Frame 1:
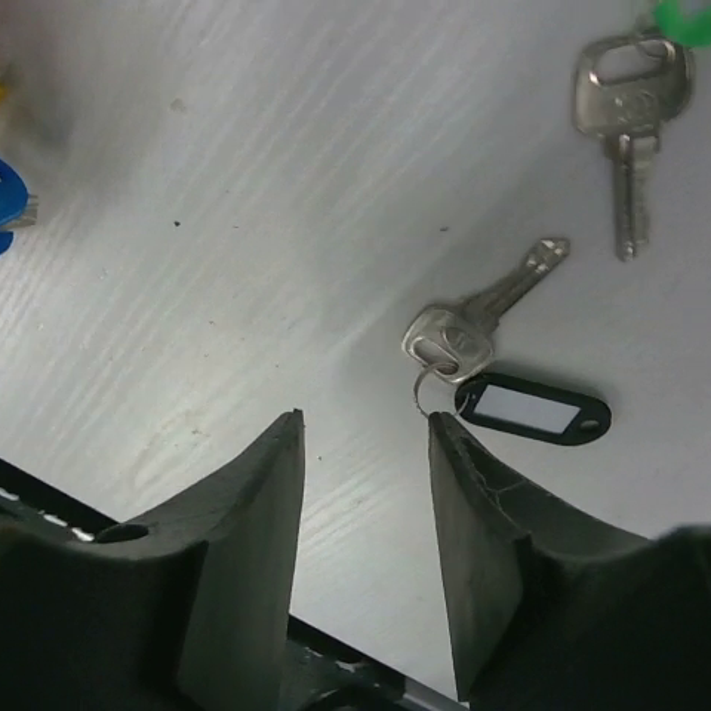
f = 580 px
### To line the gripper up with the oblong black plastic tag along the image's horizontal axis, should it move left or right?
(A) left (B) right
B

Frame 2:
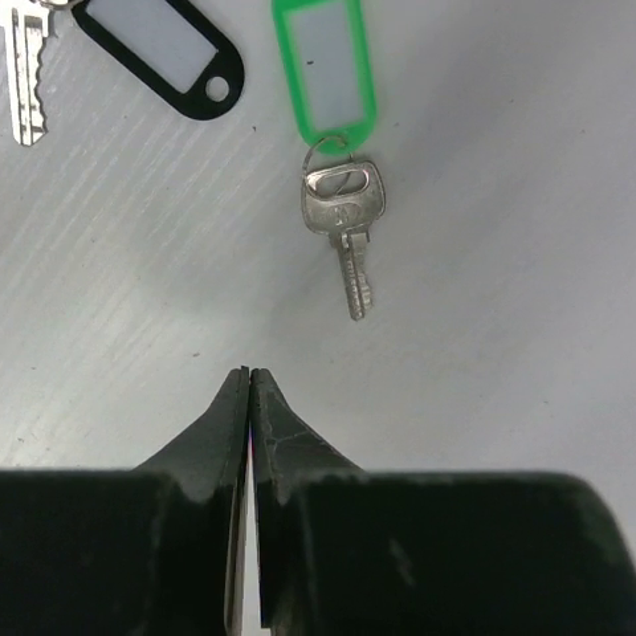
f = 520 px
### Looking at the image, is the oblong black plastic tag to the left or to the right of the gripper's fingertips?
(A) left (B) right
A

